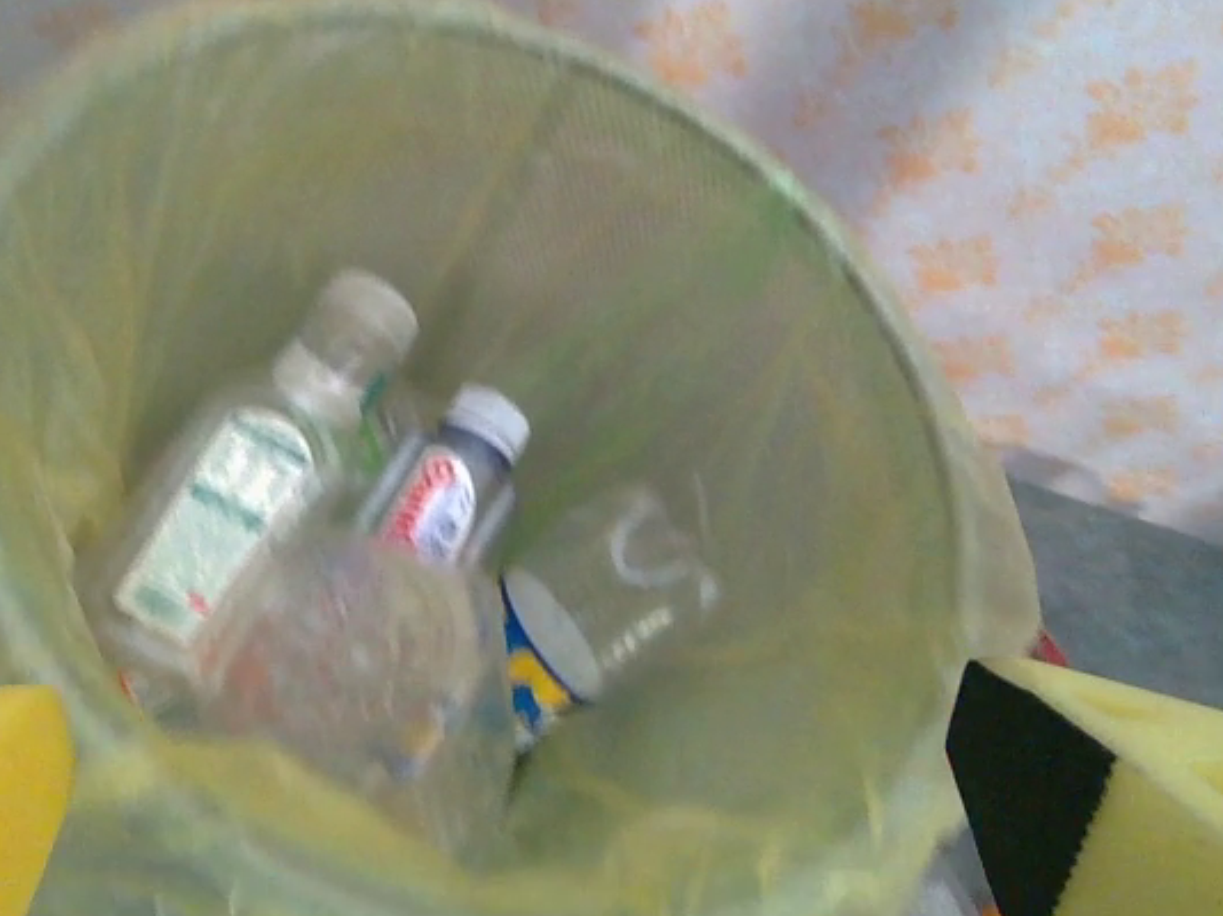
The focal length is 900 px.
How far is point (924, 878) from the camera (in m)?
0.178
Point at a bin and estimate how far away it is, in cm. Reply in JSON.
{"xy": [605, 257], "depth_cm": 34.5}
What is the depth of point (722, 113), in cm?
46.7
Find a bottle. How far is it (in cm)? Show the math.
Location: (601, 596)
Edges: (531, 551), (631, 676)
Apparent size = sqrt((631 - 531)^2 + (676 - 551)^2) = 160 px
Physical size: about 5.7 cm
Distance = focal length * physical size / apparent size = 900 * 5.7 / 160 = 32.1 cm
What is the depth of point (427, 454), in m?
0.326
